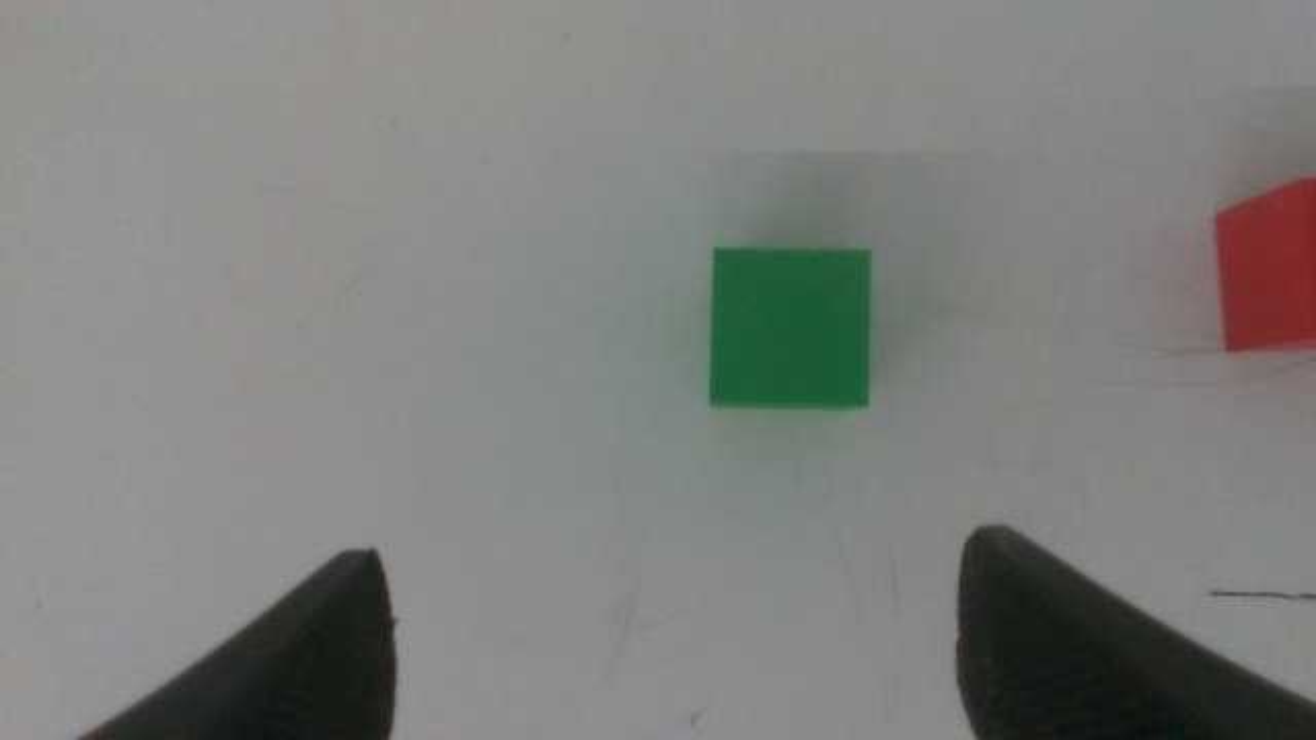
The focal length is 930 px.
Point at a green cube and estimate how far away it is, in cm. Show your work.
Pixel: (792, 325)
Endpoints: (710, 326), (870, 330)
Size in pixels = √((870 − 710)² + (330 − 326)²) = 160 px
Actual size ≈ 4.9 cm
Depth = focal length × actual size ÷ size in pixels = 930 × 4.9 ÷ 160 = 28.5 cm
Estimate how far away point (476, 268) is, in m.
0.342
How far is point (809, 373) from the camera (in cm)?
28.3
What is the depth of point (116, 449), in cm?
34.7
